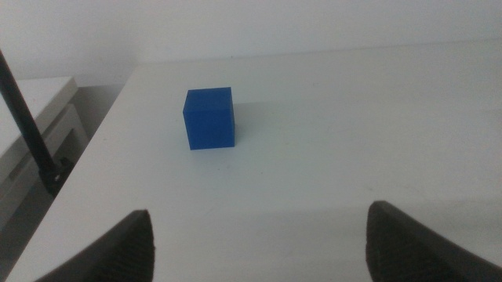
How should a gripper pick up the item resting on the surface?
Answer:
Close the fingers evenly on two opposite flat sides, then lift it straight up.
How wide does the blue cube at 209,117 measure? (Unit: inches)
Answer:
2.1 inches
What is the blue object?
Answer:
It is a plain cube-shaped block.
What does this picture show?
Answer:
A blue block sits on a white surface, with two dark, blurry gripper fingers at the bottom edge of the view.
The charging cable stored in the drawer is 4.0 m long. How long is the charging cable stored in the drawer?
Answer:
The charging cable is 4.0 m long.
